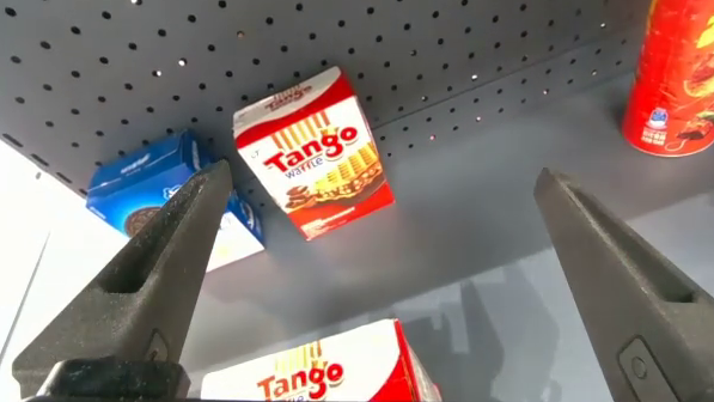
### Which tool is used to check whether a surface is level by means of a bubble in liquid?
A spirit level

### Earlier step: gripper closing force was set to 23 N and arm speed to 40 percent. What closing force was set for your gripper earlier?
23 N

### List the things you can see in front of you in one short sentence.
I see two red-and-white wafer boxes, a blue box, a red cylindrical container and a grey shelf with a perforated back panel.

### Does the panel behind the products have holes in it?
Yes, it has many holes.

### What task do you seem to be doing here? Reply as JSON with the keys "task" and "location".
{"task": "picking or placing packaged snacks", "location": "store-style shelf"}

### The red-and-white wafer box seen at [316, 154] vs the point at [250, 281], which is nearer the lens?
Should be the red-and-white wafer box seen at [316, 154].

